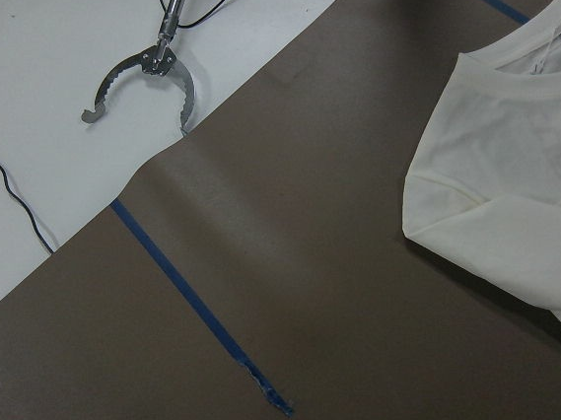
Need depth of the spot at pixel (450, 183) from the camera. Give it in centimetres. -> About 39.1 centimetres
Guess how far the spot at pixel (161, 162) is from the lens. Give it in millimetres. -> About 448 millimetres
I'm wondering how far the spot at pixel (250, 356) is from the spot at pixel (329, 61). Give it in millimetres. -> About 285 millimetres
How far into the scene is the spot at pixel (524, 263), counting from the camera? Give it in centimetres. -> About 35.5 centimetres
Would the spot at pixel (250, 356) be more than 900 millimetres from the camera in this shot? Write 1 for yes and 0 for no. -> 0
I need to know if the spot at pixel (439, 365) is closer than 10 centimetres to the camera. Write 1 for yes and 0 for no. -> 0
